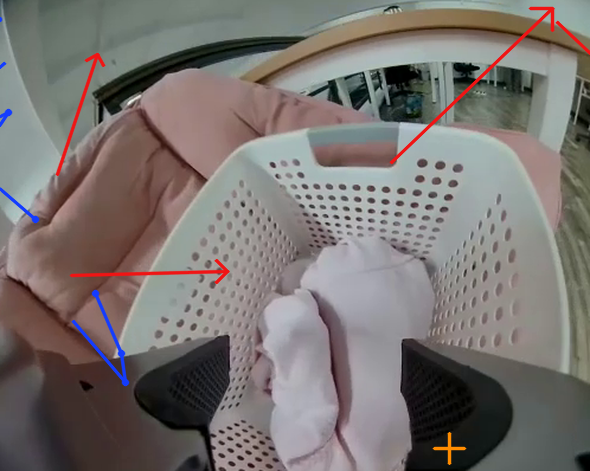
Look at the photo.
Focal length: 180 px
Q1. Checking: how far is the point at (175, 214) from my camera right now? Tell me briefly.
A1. Close to 258 mm.

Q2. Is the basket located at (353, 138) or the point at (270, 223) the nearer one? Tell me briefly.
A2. Going with the basket located at (353, 138).

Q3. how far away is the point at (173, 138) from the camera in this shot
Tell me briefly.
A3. 267 mm or so.

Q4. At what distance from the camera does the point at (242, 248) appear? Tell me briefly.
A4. About 199 mm from the camera.

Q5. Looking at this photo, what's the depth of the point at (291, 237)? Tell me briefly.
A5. Approximately 274 mm.

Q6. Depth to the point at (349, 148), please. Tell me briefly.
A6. 156 mm, roughly.

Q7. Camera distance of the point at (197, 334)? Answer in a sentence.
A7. The point at (197, 334) sits about 152 mm away.

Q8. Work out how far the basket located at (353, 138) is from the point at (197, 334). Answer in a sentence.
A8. I get 229 mm.

